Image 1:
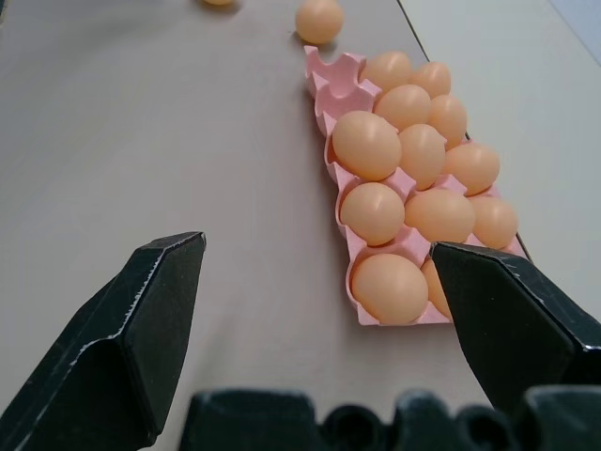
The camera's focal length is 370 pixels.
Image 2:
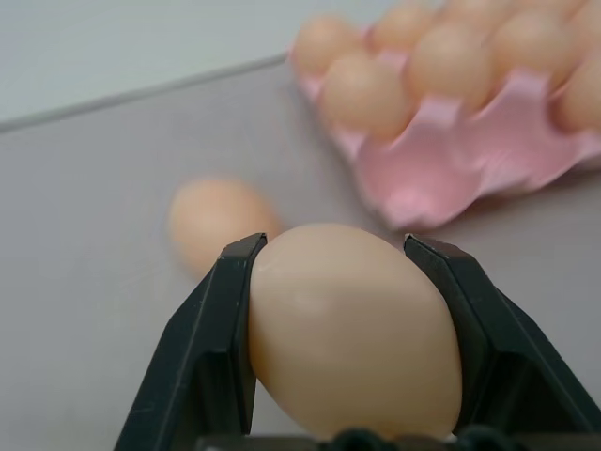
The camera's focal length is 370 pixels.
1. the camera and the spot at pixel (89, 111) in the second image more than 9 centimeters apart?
yes
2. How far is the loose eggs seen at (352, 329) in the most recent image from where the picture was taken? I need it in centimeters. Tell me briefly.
Looks like 6.7 centimeters.
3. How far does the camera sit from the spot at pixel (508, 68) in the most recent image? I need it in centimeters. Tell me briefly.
About 17.5 centimeters.
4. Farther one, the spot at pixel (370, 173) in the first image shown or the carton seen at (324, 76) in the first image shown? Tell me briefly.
That would be the carton seen at (324, 76) in the first image shown.
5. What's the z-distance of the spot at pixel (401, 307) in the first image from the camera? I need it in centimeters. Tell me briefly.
I'd say 19.7 centimeters.
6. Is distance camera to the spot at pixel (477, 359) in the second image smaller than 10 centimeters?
yes
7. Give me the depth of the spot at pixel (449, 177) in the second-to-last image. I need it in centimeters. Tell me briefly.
Depth: 26.3 centimeters.
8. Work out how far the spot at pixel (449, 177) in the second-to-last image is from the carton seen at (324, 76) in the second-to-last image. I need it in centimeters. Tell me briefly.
Close to 12.9 centimeters.
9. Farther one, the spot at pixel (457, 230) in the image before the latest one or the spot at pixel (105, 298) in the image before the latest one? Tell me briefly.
The spot at pixel (457, 230) in the image before the latest one sits farther back.
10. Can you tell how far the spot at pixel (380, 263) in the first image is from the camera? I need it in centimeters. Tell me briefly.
Maybe 20.7 centimeters.
